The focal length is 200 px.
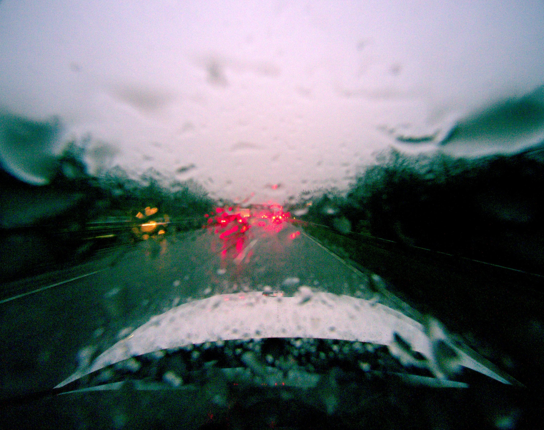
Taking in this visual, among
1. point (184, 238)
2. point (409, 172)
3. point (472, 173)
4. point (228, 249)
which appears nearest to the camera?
point (472, 173)

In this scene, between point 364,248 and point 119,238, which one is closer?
point 364,248

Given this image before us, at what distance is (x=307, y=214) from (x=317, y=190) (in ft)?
9.05

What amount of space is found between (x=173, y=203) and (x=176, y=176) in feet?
9.34

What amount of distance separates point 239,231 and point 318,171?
433 inches

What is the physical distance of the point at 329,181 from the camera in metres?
21.3

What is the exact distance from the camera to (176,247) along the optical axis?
21876mm

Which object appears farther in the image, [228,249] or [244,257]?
[228,249]

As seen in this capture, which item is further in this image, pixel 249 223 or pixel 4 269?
pixel 249 223

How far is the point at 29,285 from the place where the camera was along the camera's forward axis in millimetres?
4591

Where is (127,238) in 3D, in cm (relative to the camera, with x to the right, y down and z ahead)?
(-921, 151, 1259)

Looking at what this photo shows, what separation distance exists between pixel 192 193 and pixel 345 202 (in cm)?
1746

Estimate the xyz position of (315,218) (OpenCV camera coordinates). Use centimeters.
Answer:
(420, 53, 2180)

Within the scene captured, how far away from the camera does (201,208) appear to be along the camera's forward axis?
23014mm

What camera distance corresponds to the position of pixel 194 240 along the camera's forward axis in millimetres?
22492

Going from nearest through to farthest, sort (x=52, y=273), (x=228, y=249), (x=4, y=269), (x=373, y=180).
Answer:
(x=52, y=273)
(x=4, y=269)
(x=228, y=249)
(x=373, y=180)

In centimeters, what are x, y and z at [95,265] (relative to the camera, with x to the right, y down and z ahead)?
(-586, 164, 661)

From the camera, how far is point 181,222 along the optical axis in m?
22.3

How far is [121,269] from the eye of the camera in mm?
5711

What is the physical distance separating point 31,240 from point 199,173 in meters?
15.6

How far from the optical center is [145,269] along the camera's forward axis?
5.83 meters

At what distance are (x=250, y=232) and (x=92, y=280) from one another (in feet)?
35.1

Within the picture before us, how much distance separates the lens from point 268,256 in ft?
24.5
